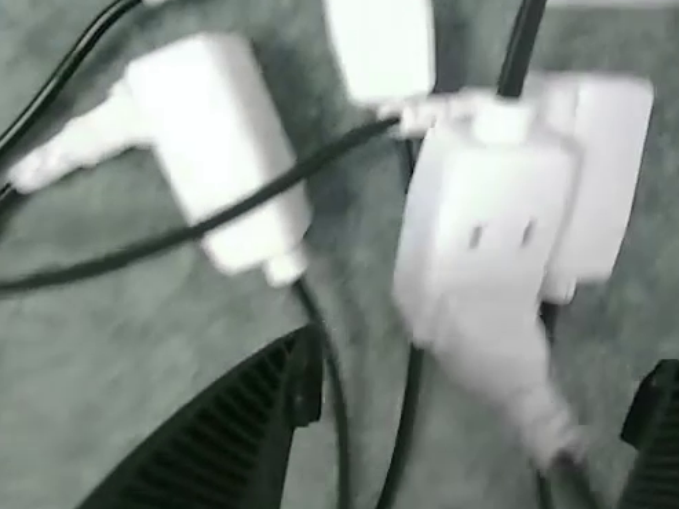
Euclidean the point at (117,279)–the loose white plug @ (225,153) (cm) = 5
measured depth of the point at (113,161) (cm) = 16
the white outlet socket @ (486,229) → the point at (418,406) length (cm) = 7
further back: the point at (602,145) or the point at (543,497) = point at (543,497)
farther from viewpoint the loose white plug @ (225,153) vs the point at (117,279) = point at (117,279)
